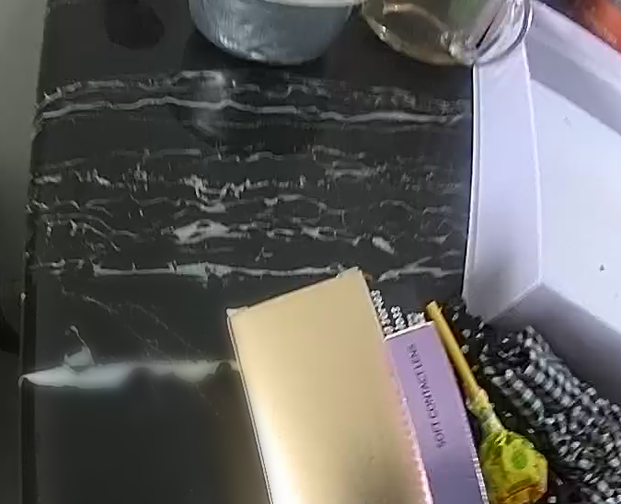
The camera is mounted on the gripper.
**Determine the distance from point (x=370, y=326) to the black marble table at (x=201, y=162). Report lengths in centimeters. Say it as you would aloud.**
Twelve centimetres

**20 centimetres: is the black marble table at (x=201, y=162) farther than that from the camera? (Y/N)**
Y

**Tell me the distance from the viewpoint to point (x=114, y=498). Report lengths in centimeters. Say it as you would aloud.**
Sixteen centimetres

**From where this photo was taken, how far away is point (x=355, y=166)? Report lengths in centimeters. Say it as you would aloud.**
Twenty-six centimetres

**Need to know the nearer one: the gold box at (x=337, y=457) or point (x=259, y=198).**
The gold box at (x=337, y=457)

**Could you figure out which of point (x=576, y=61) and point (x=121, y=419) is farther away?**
Point (x=576, y=61)

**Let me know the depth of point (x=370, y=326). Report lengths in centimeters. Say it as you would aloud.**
Sixteen centimetres

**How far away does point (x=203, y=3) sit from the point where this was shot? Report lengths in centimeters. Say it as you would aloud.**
Twenty-six centimetres

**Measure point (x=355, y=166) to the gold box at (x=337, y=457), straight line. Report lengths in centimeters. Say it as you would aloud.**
Fifteen centimetres

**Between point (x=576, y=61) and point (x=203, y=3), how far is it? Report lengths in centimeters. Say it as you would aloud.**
Twenty-three centimetres

